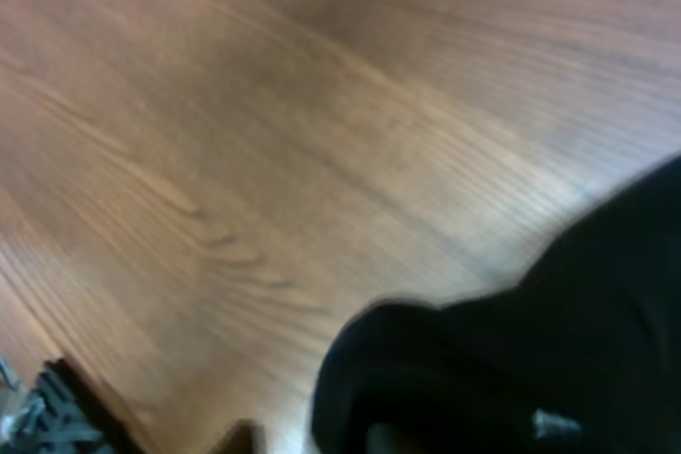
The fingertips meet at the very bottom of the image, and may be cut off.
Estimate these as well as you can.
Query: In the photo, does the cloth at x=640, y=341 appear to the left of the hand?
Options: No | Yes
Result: No
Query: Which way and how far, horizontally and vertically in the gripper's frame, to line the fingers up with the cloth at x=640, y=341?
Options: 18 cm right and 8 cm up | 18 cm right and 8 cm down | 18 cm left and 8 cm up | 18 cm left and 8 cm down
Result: 18 cm right and 8 cm down
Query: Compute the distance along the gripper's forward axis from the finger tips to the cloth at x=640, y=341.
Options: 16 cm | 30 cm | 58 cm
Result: 16 cm
